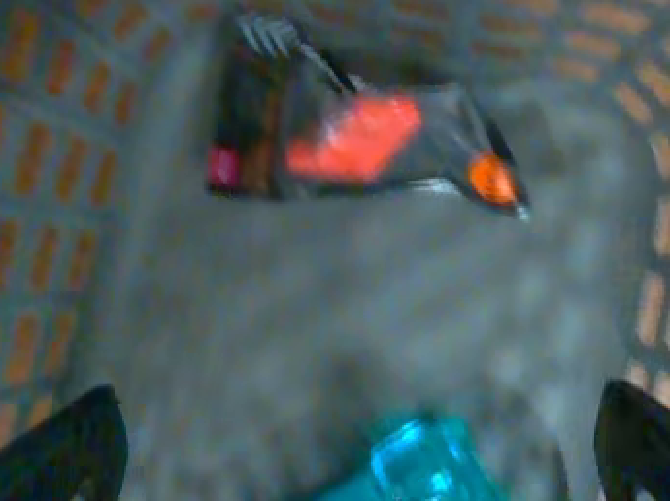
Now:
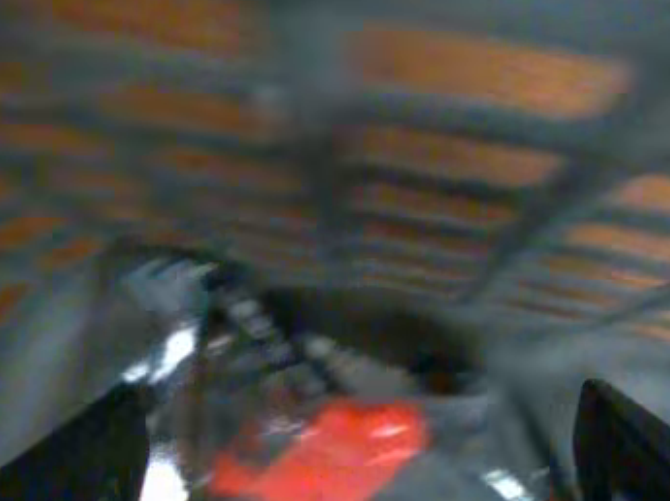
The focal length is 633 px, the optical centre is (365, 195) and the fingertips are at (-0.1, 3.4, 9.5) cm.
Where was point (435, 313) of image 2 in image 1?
[434, 65]
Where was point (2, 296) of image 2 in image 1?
[159, 37]
